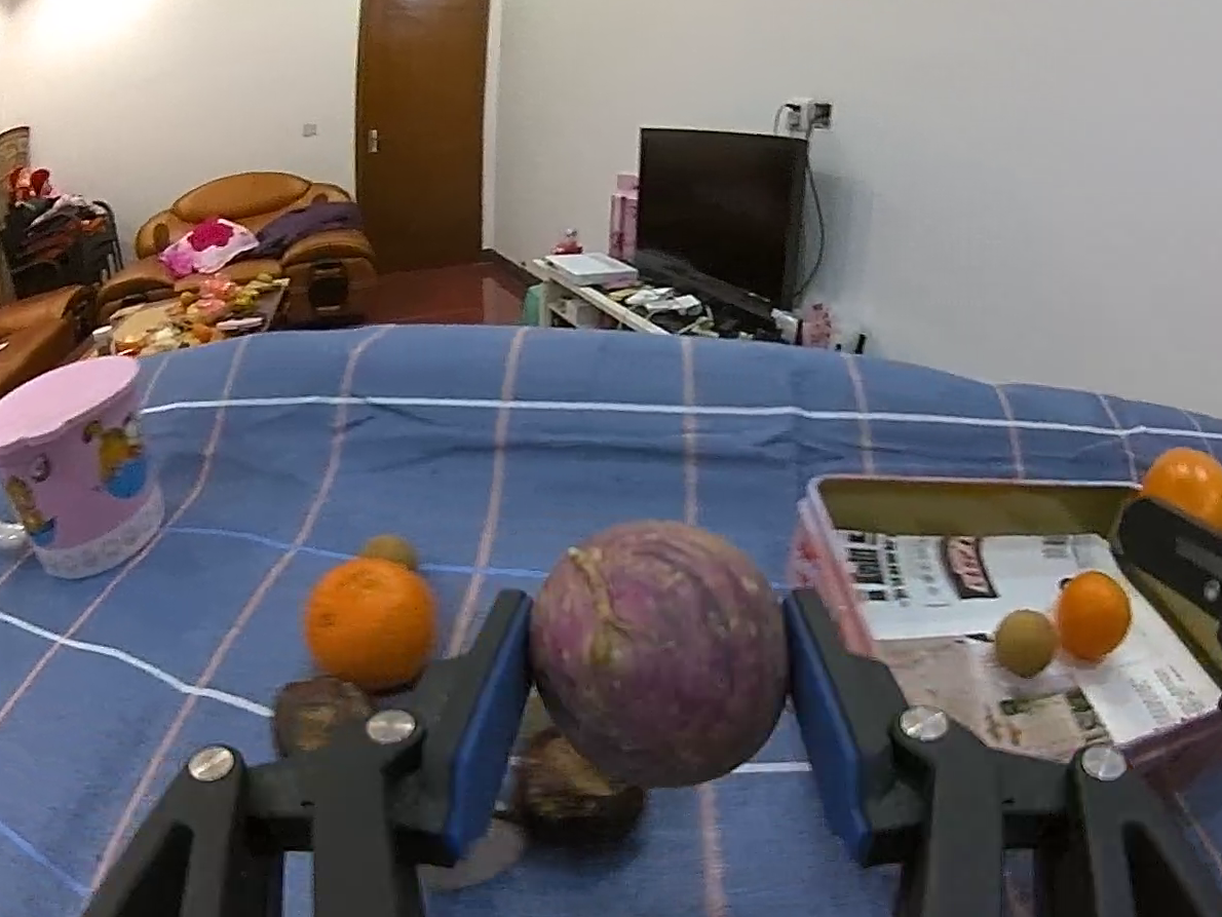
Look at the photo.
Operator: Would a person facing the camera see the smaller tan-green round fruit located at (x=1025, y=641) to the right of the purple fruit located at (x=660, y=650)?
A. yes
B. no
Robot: B. no
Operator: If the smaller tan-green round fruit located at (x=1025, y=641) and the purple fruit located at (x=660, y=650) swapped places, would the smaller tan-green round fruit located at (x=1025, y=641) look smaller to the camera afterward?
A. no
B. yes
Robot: A. no
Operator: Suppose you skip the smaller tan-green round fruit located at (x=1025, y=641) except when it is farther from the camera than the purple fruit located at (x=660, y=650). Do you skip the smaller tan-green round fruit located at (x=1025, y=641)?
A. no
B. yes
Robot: A. no
